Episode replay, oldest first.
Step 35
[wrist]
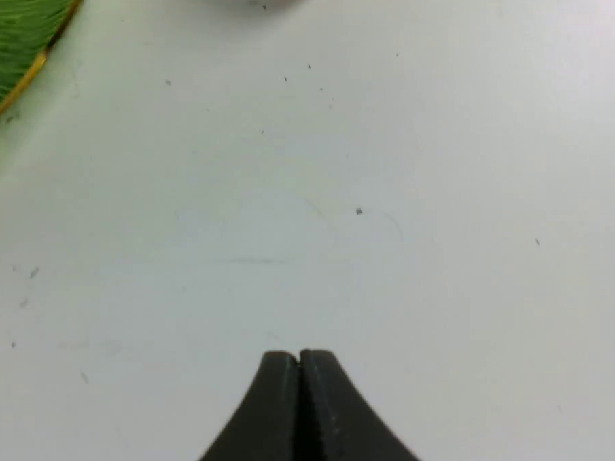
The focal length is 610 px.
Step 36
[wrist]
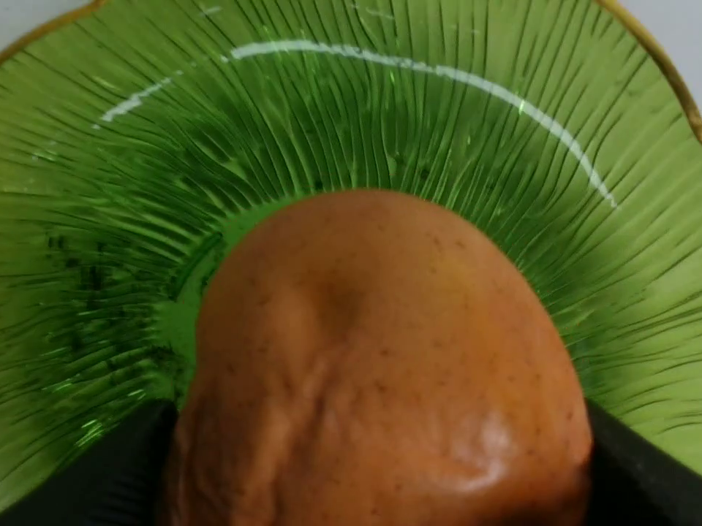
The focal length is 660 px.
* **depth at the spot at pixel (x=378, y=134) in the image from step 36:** 0.225 meters
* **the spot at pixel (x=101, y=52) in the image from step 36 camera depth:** 0.215 meters
